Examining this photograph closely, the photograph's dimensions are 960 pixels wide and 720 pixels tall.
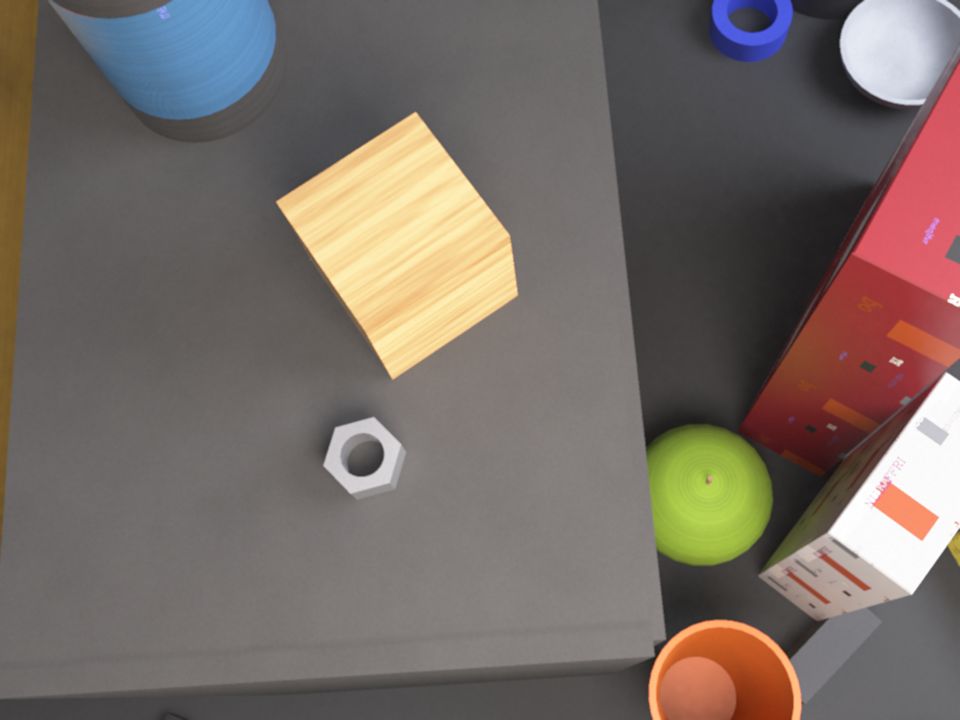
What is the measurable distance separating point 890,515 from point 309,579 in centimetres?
25.5

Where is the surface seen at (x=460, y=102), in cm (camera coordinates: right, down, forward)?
(-0.6, -8.1, 34.3)

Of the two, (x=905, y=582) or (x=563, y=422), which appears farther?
(x=905, y=582)

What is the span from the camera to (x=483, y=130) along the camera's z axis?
1.113ft

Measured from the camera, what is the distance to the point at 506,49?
34.7cm

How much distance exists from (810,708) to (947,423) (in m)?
0.21

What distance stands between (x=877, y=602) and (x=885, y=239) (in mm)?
184

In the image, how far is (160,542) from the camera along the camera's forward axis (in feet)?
1.02

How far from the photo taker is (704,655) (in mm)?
588

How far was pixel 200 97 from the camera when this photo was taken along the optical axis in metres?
0.32

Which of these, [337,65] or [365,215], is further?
[337,65]

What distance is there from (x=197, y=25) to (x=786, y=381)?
331 mm

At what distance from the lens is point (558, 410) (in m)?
0.31

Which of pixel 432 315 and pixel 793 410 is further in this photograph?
pixel 793 410

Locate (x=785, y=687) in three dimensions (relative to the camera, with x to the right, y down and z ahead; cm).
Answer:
(13.9, 14.9, 49.8)

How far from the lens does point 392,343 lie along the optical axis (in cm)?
29.4

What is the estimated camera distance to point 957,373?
0.64 m

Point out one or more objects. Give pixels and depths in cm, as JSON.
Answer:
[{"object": "bowl", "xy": [899, 48], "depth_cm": 69.4}, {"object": "block", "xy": [829, 648], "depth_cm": 56.9}]
